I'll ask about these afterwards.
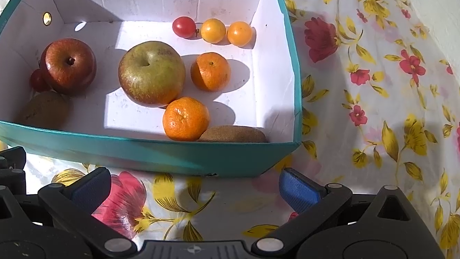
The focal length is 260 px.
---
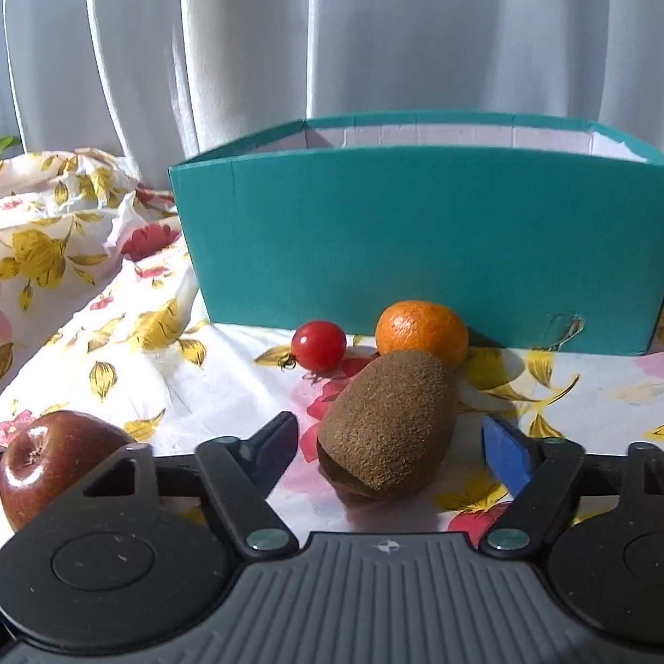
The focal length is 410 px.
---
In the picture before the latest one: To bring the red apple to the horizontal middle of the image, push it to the right.
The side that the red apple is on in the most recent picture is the left.
